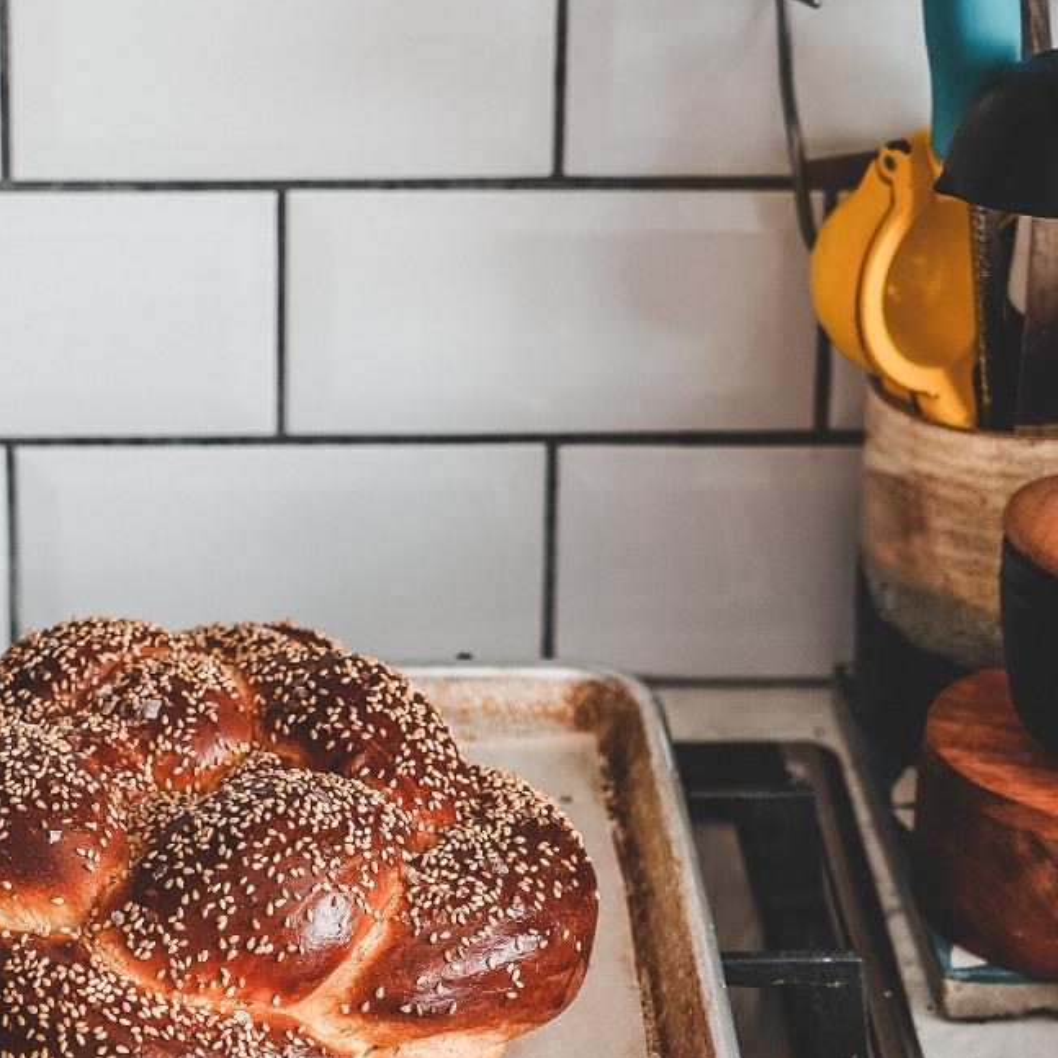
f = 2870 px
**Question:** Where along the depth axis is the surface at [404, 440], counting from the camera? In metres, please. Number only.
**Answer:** 0.936

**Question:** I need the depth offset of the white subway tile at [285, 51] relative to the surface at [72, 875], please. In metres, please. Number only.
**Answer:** 0.176

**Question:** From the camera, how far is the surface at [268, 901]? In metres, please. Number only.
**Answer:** 0.705

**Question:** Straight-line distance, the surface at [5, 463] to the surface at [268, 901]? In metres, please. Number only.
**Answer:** 0.275

